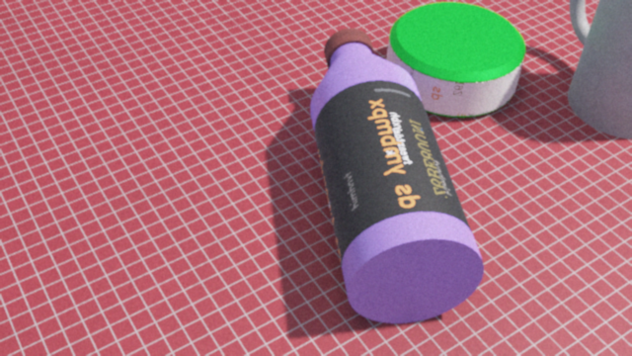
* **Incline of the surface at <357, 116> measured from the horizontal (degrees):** 24 deg
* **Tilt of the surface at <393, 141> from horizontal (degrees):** 0 deg
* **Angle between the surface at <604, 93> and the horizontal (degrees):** 90 deg
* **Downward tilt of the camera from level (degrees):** 45 deg
